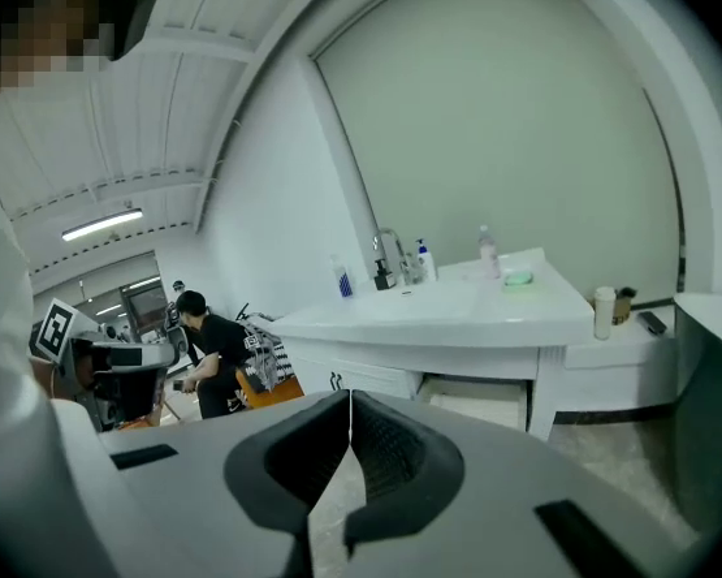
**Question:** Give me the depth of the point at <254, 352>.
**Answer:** Roughly 108.6 cm

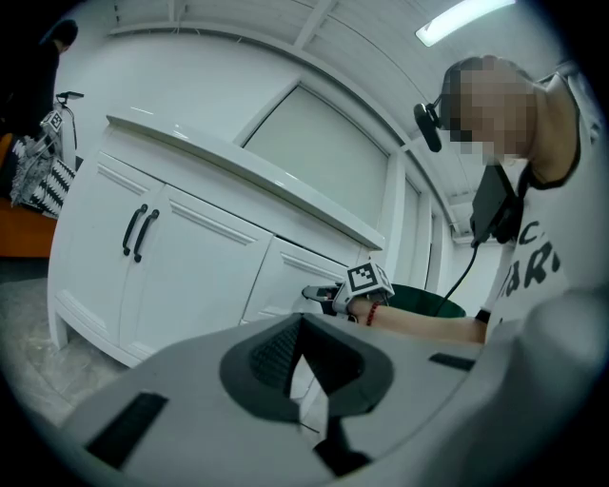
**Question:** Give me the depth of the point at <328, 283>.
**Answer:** Roughly 42.0 cm

